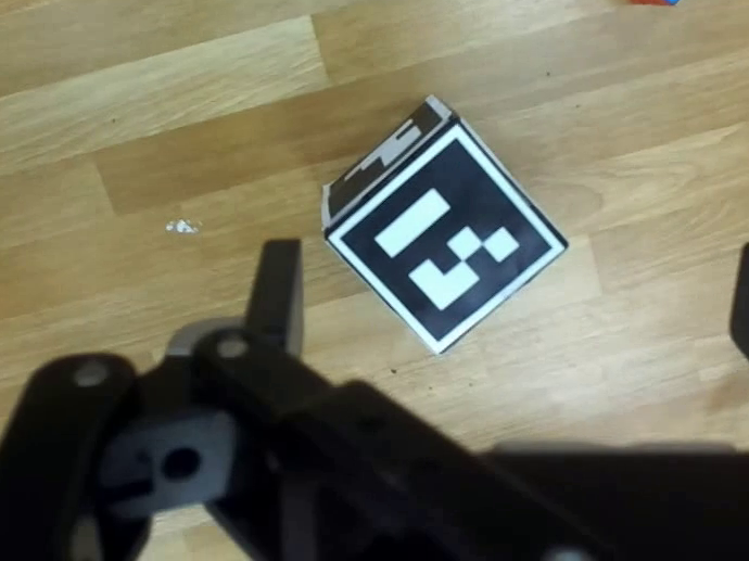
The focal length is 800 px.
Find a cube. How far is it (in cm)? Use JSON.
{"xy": [448, 237], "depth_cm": 23.6}
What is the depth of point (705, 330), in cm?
32.3
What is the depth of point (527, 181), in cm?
30.5
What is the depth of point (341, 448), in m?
0.09
